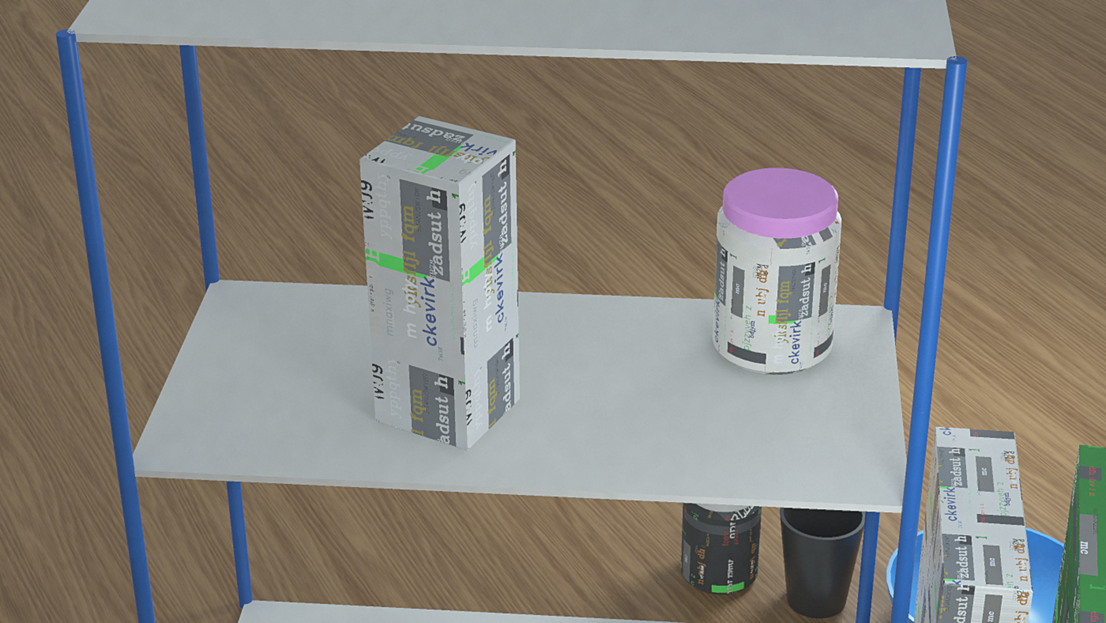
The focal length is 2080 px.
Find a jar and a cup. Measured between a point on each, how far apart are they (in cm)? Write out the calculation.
Jar: pixel (776, 270), depth ≈ 140.1 cm
Cup: pixel (819, 557), depth ≈ 166.9 cm
Gap in the image plane ≈ 23.4 cm
Depth gap = 166.9 − 140.1 = 26.8 cm
Straight-line distance = √(gap in the image plane² + depth gap²) = √(23.4² + 26.8²) = 35.6 cm
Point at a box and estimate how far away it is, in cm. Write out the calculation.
Pixel: (442, 279)
Opposite edges: (437, 120), (442, 441)
Span in pixels = √((442 − 437)² + (441 − 120)²) = 321 px
Actual span ≈ 21.3 cm
Distance = focal length × actual span ÷ span in pixels = 2080 × 21.3 ÷ 321 = 138.0 cm
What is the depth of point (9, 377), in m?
2.031
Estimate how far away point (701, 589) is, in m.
1.734
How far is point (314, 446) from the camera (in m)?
1.380
